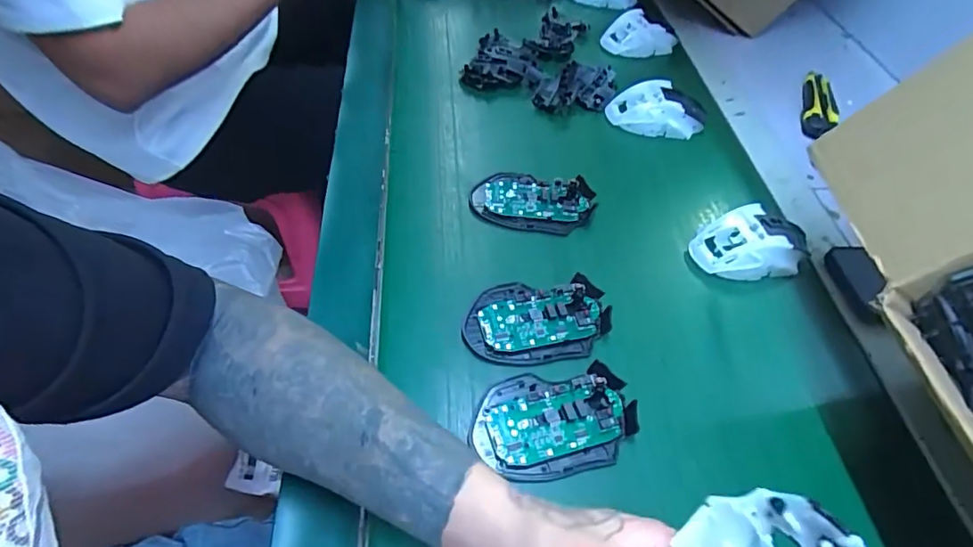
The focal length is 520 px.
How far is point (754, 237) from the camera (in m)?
0.468
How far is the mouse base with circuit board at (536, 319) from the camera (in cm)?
41.8
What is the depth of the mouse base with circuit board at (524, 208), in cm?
50.2
